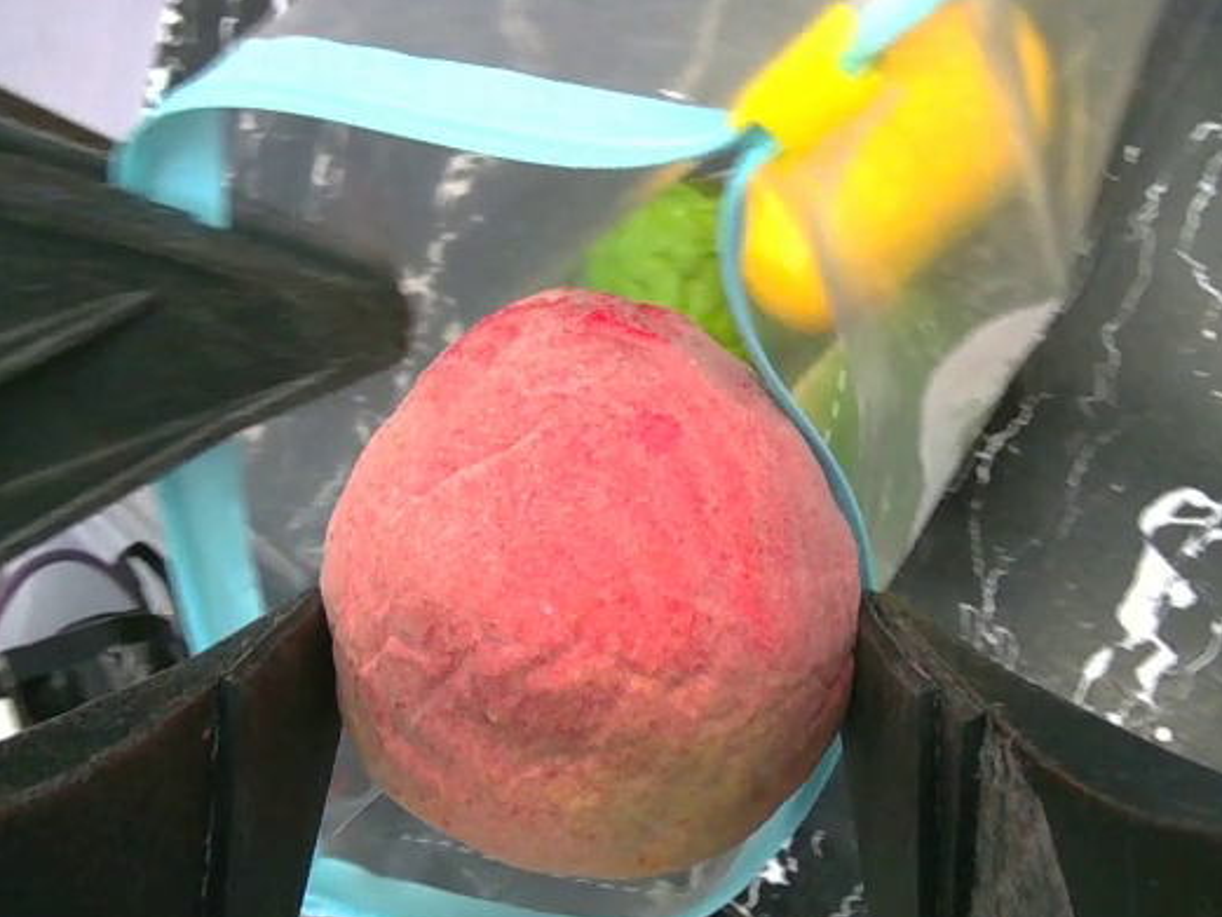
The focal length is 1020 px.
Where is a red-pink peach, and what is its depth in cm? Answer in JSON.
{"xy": [592, 582], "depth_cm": 10.8}
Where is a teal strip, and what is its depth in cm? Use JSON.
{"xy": [432, 104], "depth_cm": 11.4}
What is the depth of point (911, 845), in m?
0.113
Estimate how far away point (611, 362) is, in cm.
11.8
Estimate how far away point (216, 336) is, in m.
0.143
